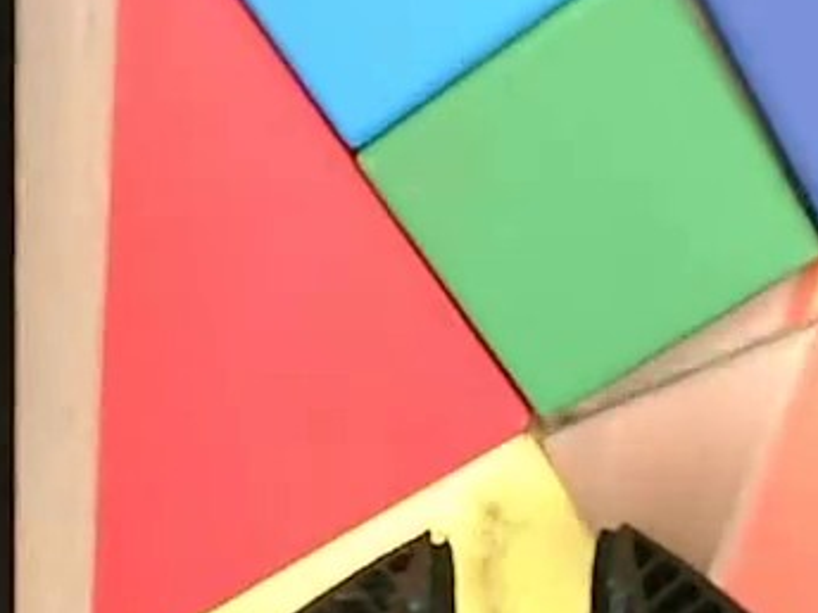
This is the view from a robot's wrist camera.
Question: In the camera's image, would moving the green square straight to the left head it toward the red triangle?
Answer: Yes

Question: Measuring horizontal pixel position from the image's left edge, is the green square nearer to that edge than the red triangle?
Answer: No

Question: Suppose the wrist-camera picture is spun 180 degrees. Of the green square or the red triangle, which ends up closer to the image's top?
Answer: The red triangle

